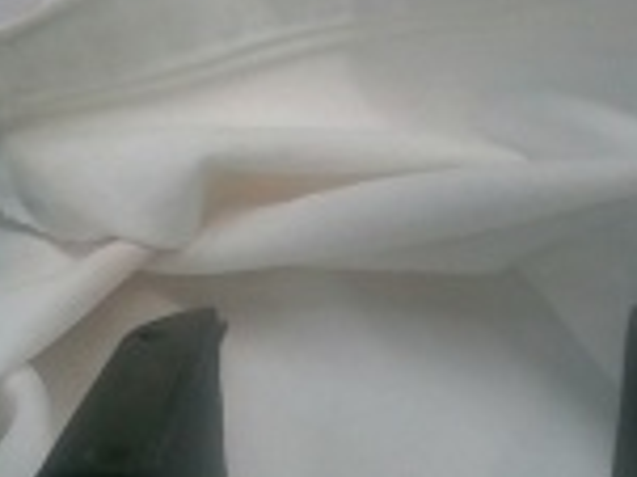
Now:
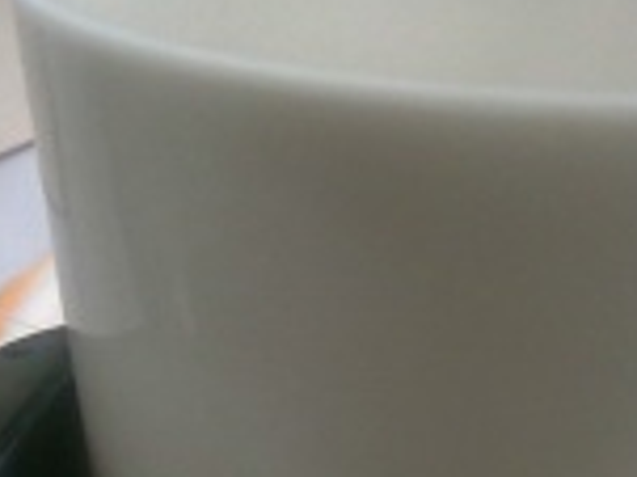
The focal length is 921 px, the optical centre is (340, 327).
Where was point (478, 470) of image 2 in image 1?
out of view
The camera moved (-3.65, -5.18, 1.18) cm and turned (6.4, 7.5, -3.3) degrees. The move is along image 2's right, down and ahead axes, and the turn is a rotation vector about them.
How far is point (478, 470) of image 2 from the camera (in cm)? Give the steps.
In image 1: out of view, so can't triangulate
Depth ≈ 5.4 cm
